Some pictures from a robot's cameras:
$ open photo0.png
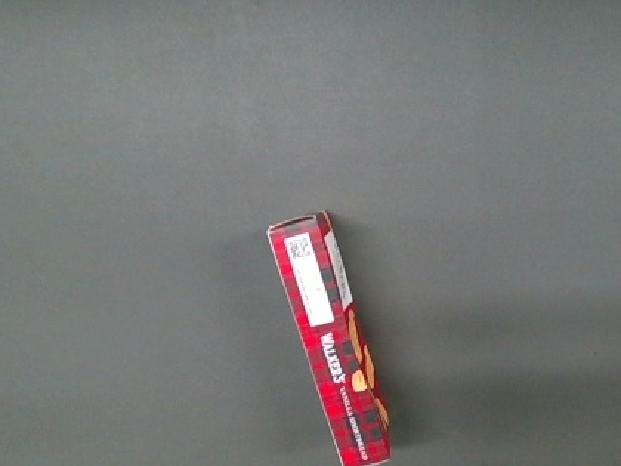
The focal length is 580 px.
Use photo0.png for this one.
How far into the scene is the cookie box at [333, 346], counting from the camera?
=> Approximately 18.1 inches.
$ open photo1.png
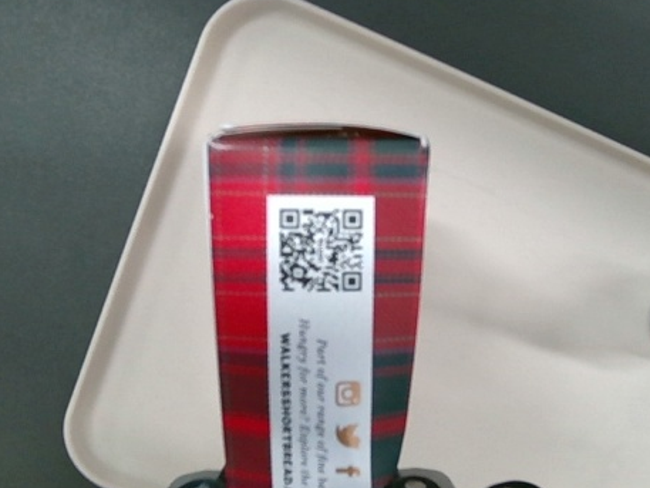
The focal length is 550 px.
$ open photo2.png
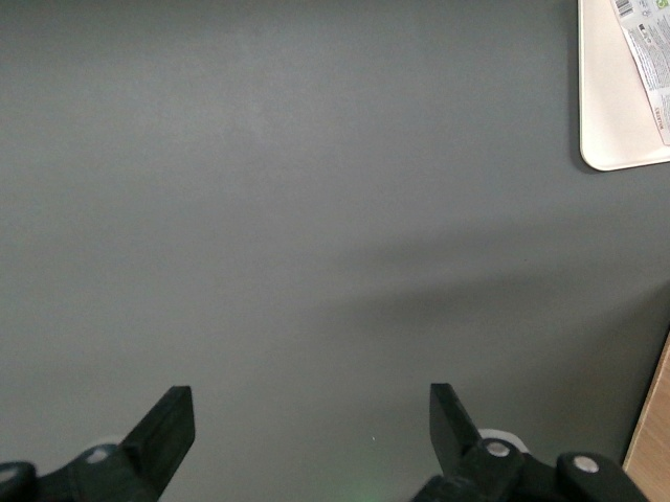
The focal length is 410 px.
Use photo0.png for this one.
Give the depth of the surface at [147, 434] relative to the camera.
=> Depth: 23.6 inches.
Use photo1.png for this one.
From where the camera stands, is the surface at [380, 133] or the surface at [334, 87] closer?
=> Looks like the surface at [380, 133].
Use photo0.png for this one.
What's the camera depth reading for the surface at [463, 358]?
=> About 21.4 inches from the camera.
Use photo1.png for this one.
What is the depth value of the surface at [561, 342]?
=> The depth is 11.8 inches.
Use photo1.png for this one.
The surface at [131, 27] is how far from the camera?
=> The surface at [131, 27] sits about 10.8 inches away.
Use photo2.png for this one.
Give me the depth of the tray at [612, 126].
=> The depth is 19.8 inches.
